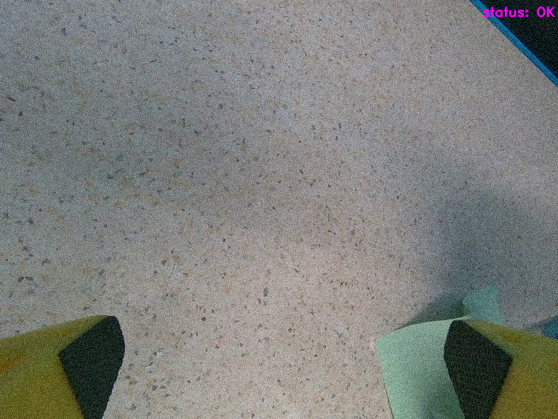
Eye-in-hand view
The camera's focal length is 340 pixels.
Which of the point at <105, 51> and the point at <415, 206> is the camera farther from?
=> point at <415, 206>
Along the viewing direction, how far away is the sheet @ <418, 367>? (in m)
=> 0.266
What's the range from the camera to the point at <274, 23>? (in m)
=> 0.251
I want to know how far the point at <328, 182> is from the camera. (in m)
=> 0.251
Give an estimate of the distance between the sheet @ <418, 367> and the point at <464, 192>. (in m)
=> 0.179
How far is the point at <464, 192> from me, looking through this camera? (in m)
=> 0.343
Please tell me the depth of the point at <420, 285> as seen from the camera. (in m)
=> 0.284
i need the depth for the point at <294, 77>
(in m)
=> 0.252
